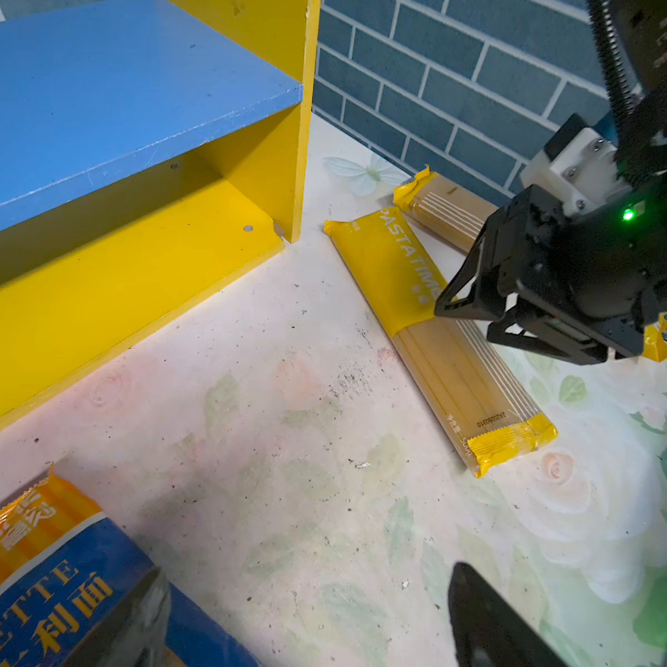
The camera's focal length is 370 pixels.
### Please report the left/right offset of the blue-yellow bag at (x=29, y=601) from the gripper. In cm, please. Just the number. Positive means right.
-13

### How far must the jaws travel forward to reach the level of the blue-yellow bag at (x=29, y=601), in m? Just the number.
0.05

